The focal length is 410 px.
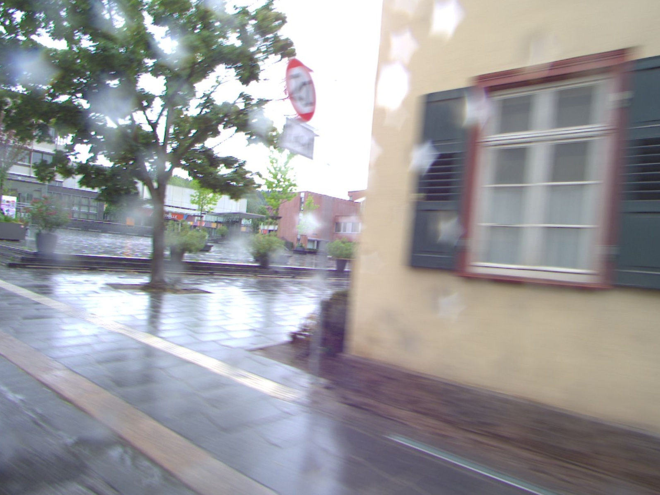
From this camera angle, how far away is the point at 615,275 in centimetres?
275

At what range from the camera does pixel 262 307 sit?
8.61m

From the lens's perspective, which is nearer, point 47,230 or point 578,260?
point 578,260

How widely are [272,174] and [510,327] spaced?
66.3 ft

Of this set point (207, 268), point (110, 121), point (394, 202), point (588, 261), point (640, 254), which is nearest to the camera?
point (640, 254)

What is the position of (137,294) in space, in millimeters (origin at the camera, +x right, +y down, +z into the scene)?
(-4325, 1031, 9176)

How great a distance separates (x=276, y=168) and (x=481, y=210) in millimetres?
19003

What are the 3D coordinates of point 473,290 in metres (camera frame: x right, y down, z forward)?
(1.18, 0.34, 3.32)

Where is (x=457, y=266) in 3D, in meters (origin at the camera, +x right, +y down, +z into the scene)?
(1.06, 0.16, 3.40)

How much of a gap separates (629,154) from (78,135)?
407 inches

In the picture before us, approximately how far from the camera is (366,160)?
13.1ft

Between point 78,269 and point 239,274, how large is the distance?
565 cm

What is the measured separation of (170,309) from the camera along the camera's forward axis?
755cm

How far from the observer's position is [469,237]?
3394mm

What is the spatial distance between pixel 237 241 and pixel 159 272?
49379 millimetres

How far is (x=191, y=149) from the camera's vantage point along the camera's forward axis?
987 cm

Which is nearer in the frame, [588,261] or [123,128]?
[588,261]

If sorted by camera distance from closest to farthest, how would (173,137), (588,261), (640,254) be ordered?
(640,254) < (588,261) < (173,137)

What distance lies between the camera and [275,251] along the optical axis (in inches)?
711

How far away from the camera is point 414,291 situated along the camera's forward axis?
11.8 ft

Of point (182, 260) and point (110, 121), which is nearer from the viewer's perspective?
point (110, 121)

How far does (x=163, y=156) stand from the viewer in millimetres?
10097

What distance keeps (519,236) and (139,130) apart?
31.0 ft
